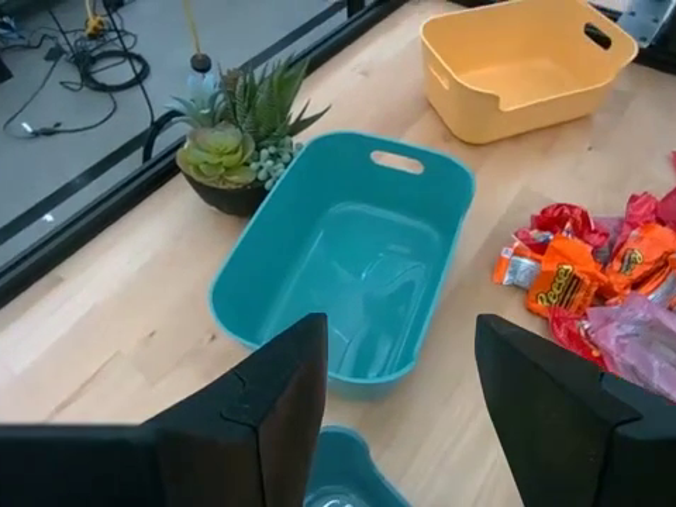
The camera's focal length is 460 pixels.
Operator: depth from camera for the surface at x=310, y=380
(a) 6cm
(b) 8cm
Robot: (b) 8cm
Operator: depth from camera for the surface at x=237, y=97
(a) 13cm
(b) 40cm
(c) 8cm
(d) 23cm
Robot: (b) 40cm
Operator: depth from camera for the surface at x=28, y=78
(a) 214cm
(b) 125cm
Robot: (a) 214cm
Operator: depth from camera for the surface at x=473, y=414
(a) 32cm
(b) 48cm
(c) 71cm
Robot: (a) 32cm
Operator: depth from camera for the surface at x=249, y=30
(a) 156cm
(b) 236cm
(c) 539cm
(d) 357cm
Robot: (b) 236cm
